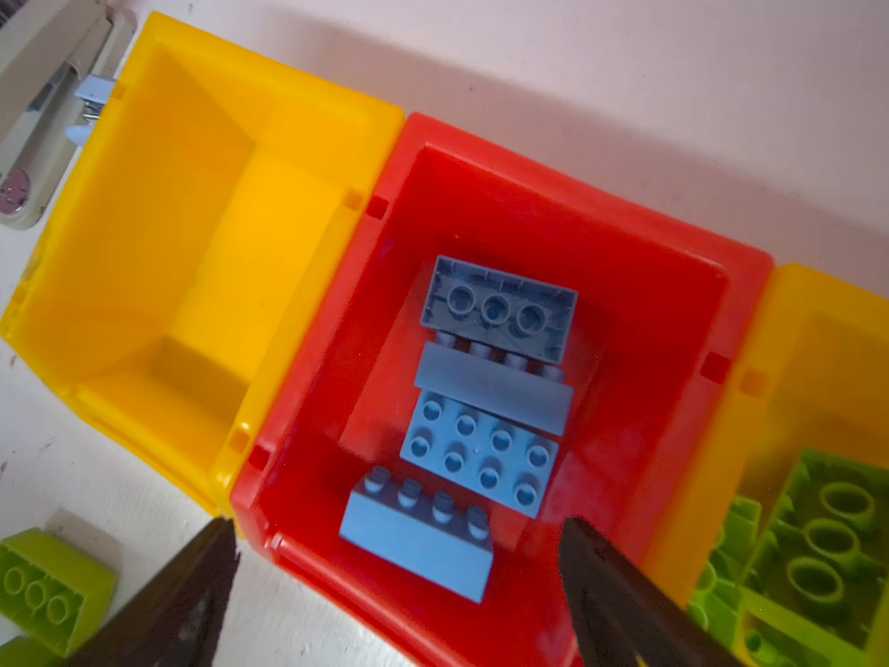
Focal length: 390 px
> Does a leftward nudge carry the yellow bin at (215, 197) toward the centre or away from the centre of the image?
Away from the centre.
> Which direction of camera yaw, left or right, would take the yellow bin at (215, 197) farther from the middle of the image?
Right.
